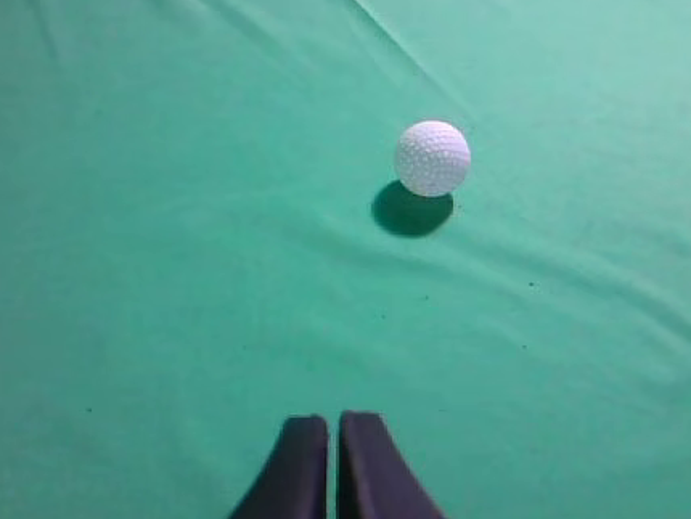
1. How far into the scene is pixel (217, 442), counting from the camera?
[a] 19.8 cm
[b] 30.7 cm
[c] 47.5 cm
[b]
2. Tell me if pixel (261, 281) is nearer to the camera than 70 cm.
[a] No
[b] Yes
[b]
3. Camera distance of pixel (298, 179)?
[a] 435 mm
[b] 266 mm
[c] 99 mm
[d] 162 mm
[a]
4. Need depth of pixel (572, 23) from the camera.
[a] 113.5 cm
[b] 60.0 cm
[b]
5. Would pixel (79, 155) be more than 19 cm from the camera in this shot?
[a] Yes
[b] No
[a]
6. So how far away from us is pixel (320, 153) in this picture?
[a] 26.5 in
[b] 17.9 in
[b]
